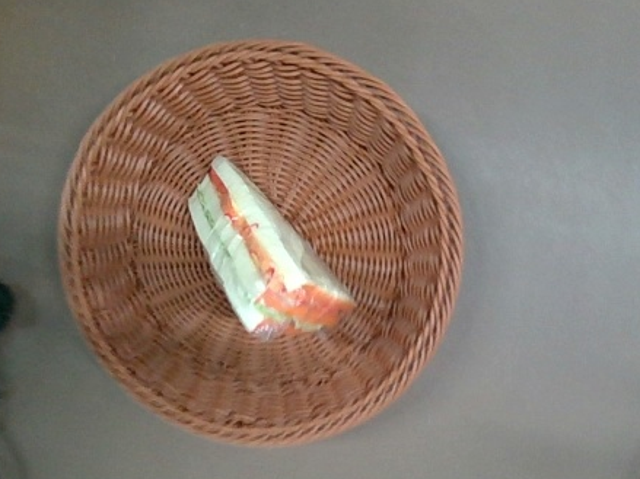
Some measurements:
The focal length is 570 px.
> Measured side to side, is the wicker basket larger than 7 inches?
yes
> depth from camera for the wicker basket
Roughly 17.2 inches from the viewpoint.
